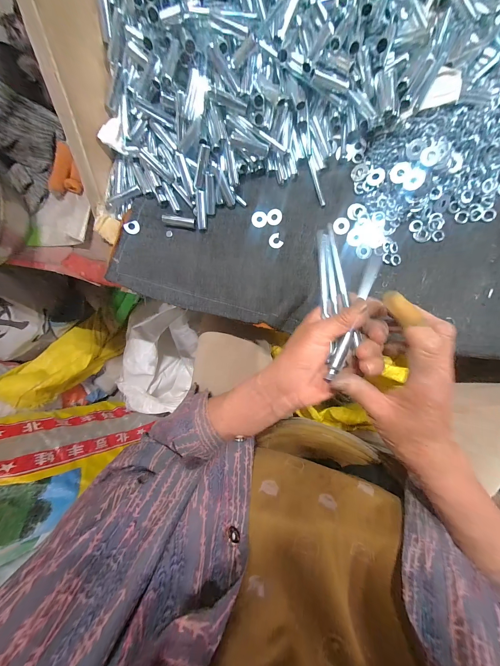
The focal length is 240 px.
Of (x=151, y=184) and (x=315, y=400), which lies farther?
(x=151, y=184)

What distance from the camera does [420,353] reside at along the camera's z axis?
0.184 meters

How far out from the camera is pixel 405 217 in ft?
0.901

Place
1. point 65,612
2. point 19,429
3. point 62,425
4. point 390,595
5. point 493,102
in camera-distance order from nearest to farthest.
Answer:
point 65,612
point 390,595
point 493,102
point 19,429
point 62,425

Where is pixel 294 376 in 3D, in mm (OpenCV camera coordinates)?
(42, 41, 227)

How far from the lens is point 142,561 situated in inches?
5.94

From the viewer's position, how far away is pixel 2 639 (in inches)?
4.53

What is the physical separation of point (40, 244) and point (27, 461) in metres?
0.460

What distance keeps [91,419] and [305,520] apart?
2.221 ft

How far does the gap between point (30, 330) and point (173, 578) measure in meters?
0.858

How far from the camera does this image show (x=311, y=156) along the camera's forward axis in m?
0.279

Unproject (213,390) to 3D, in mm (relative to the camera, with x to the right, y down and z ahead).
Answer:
(-54, 84, 347)

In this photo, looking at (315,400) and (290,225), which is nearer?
(315,400)

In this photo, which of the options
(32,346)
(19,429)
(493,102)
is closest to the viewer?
(493,102)

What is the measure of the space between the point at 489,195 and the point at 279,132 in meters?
0.246

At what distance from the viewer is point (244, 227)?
306 millimetres

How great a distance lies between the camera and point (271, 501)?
212mm

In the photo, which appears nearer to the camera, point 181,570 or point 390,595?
point 181,570

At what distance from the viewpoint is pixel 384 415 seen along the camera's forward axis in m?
0.211

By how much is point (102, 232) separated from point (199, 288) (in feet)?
0.505

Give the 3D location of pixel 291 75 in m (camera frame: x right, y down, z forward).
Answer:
(0.044, -0.276, 0.253)

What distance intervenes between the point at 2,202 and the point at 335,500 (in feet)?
1.694

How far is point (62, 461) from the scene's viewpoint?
0.554m
